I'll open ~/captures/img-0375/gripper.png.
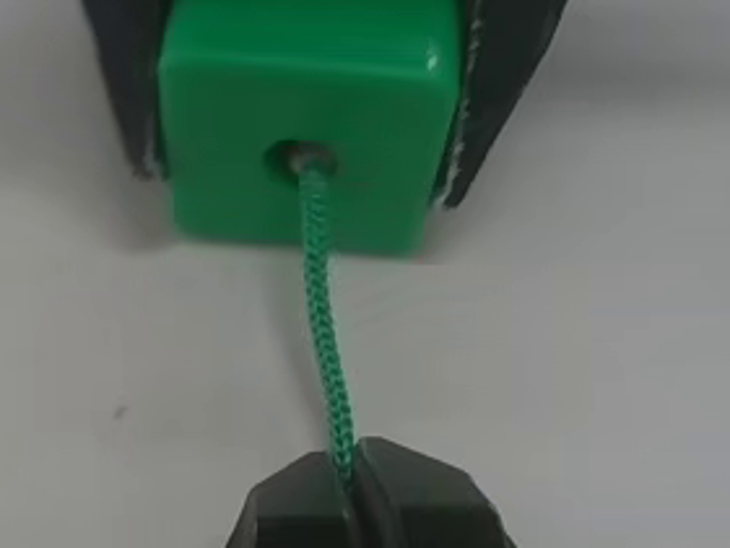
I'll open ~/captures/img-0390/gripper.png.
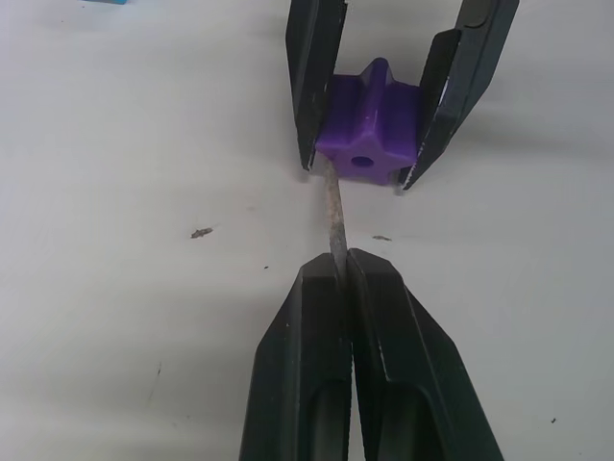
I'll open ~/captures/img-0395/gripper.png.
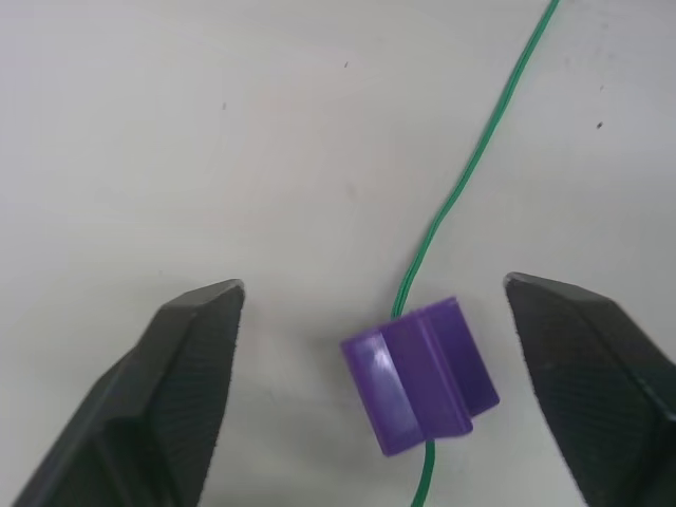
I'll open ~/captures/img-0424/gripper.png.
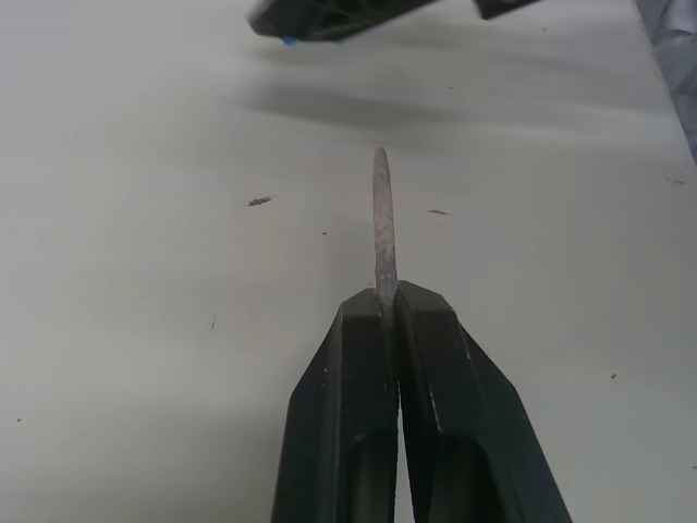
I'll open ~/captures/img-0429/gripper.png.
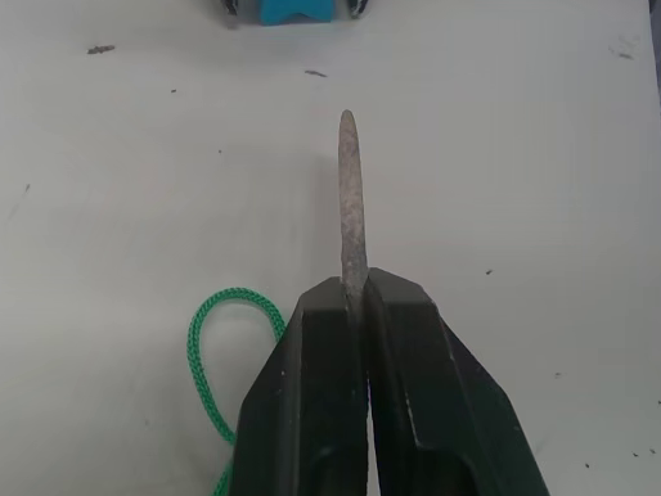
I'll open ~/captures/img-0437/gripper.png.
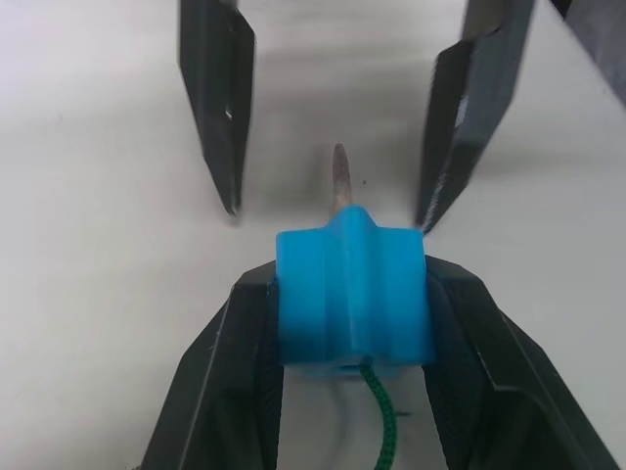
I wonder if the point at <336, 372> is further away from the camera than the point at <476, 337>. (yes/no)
yes
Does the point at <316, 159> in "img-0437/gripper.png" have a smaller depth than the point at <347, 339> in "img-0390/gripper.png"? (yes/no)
no
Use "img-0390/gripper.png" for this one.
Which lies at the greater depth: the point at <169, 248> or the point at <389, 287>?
the point at <169, 248>
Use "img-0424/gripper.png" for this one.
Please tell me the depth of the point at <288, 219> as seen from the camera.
approx. 14 cm
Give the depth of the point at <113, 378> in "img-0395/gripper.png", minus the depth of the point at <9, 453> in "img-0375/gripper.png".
-4 cm
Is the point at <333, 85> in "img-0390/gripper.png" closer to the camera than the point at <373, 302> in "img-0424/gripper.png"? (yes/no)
no
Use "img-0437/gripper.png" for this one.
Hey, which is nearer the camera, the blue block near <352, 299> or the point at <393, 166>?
the blue block near <352, 299>
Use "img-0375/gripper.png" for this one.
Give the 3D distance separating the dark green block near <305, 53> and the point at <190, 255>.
approx. 3 cm
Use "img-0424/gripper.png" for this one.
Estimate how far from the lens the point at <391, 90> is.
approx. 17 cm
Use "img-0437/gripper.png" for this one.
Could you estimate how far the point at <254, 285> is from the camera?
approx. 7 cm
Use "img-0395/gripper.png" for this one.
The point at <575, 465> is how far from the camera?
approx. 8 cm
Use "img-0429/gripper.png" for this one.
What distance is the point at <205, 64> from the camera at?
approx. 14 cm
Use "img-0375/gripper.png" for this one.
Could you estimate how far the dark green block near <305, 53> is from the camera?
approx. 9 cm
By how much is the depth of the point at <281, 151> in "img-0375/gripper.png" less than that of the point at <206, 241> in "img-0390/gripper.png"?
2 cm
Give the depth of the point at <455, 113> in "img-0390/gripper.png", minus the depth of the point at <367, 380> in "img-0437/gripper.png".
3 cm
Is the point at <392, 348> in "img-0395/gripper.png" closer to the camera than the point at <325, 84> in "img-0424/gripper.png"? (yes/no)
yes
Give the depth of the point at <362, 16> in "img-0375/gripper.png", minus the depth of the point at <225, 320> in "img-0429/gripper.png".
-2 cm
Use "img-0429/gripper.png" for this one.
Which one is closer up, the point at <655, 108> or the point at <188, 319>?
the point at <188, 319>
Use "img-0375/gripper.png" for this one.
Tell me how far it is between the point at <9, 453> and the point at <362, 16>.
approx. 5 cm
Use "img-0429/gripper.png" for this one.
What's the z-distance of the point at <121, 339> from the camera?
approx. 11 cm
